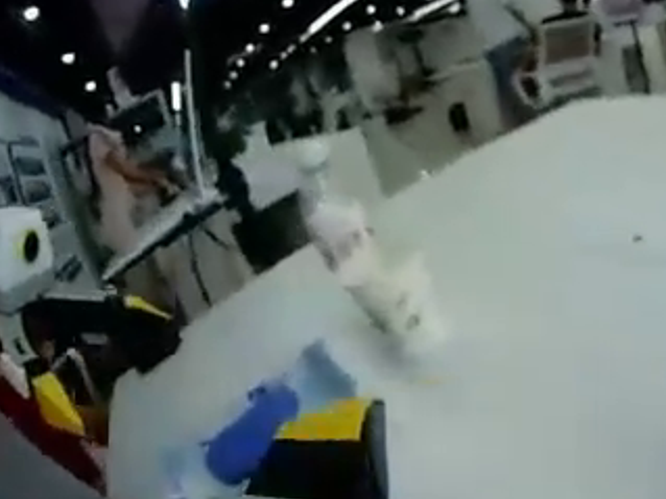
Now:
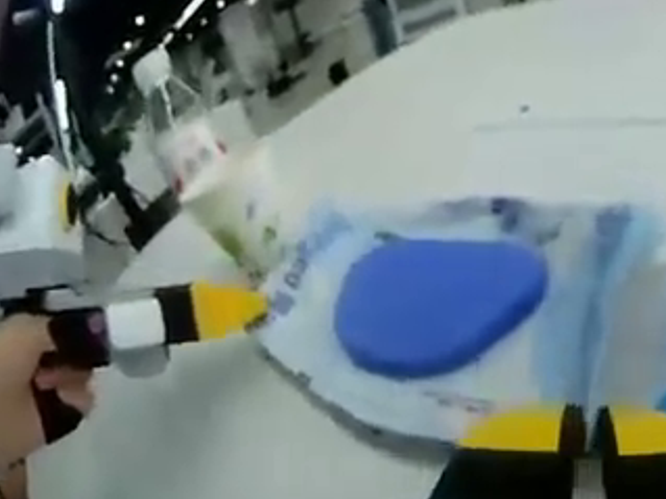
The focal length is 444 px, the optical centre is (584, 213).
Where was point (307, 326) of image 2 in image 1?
[441, 407]
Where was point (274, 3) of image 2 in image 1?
[399, 34]
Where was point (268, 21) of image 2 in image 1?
[391, 51]
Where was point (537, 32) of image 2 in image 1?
[655, 139]
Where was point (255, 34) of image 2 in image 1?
[378, 60]
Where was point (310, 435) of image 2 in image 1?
[436, 490]
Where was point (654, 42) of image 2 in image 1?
out of view
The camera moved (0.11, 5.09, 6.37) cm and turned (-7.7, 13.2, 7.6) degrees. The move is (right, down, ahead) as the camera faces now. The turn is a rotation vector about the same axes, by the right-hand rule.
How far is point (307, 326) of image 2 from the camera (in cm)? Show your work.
Same point in image 1: (441, 407)
Lens distortion: too large to triangulate
Depth ≈ 18.3 cm
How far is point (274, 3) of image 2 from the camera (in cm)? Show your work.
Same point in image 1: (399, 34)
Lens distortion: too large to triangulate
Depth ≈ 340.1 cm
